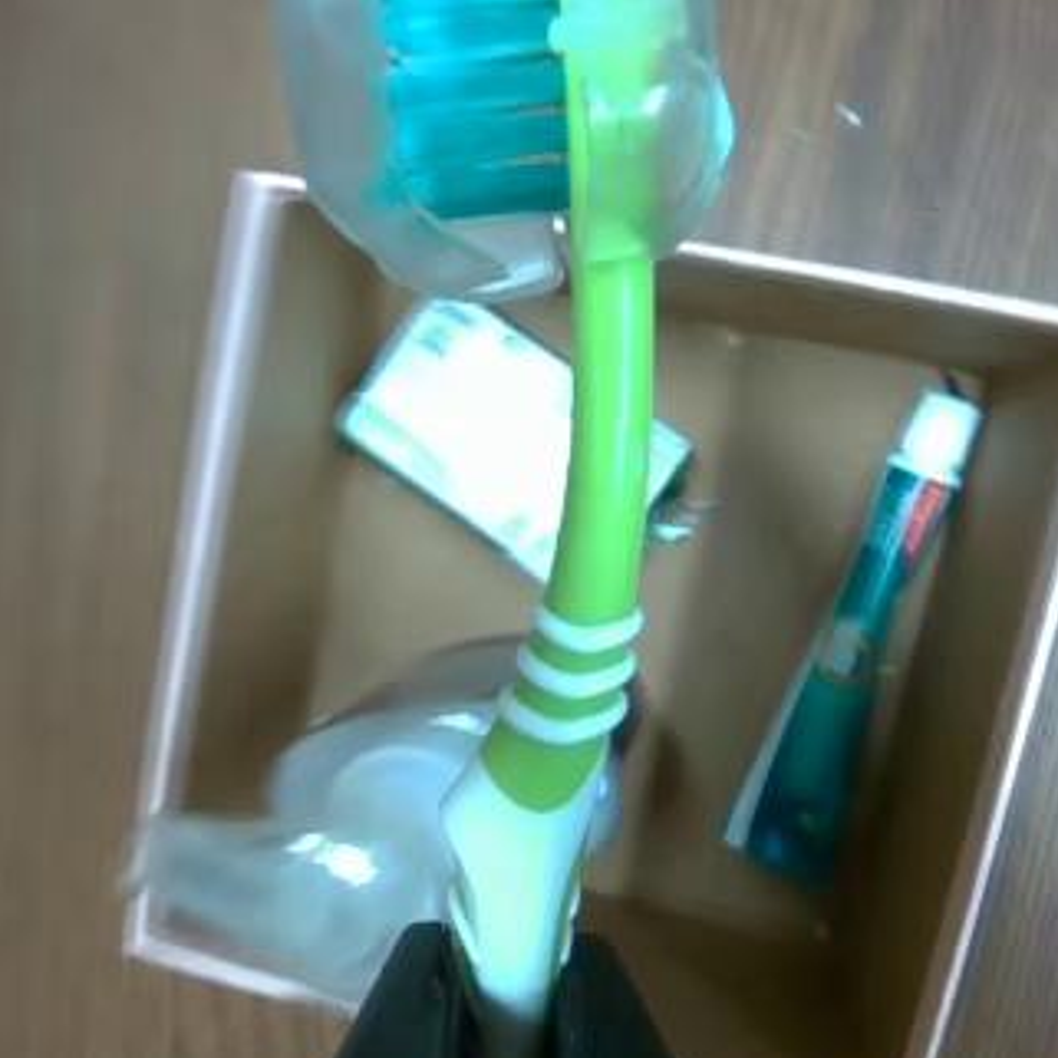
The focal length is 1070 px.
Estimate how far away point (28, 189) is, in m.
0.353
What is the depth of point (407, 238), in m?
0.084
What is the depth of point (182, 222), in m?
0.345
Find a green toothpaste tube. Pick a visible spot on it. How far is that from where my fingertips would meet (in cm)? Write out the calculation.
Where the fingertips would meet: at (512, 971), depth ~ 9.5 cm
Green toothpaste tube: at (786, 832), depth ~ 32.1 cm
Ahead = object depth - fingertip depth = 32.1 - 9.5 = 22.6 cm
Right of the fingertips ~ 8.0 cm
Down from the fingertips ~ 3.8 cm
Total distance = sqrt(ahead**2 + right**2 + down**2) = sqrt(22.6**2 + 8.0**2 + 3.8**2) = 24.3 cm
